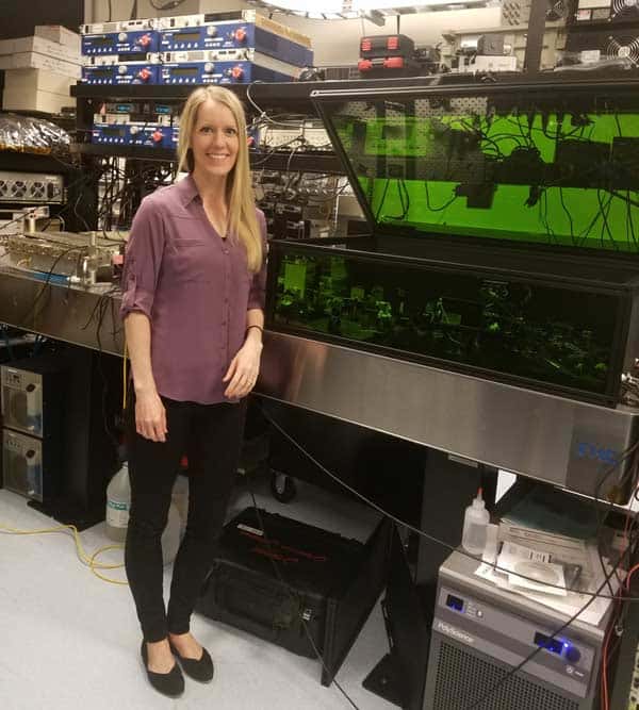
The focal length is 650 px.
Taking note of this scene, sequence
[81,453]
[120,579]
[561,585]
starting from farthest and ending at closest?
1. [81,453]
2. [120,579]
3. [561,585]

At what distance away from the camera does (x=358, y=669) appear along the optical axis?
5.74ft

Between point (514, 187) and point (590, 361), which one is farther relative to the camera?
point (514, 187)

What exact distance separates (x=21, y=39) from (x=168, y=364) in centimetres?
244

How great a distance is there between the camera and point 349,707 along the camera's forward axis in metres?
1.61

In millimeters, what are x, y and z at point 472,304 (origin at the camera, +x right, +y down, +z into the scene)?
(338, -111, 1447)

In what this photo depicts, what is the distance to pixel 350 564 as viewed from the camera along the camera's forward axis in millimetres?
1841

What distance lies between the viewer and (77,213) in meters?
2.98

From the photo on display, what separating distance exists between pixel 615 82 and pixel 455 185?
59 cm

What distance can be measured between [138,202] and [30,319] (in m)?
0.85

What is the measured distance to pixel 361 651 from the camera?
1819 mm

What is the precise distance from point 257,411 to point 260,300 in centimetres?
121

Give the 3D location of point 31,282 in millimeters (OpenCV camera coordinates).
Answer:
(-980, -246, 2227)

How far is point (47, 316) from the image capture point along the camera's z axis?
2.22 metres

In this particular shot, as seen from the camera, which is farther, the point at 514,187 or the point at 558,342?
the point at 514,187

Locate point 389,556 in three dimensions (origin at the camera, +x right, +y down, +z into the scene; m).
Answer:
(0.22, 0.64, 2.08)

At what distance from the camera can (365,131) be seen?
65.4 inches

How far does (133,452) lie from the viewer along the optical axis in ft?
4.93

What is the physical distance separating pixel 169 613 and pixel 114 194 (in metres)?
1.93

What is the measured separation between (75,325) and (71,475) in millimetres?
642

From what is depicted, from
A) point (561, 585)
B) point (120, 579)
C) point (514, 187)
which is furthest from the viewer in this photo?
point (120, 579)

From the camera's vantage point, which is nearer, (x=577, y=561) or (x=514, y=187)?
(x=577, y=561)

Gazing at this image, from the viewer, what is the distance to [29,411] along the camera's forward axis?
2.39 meters
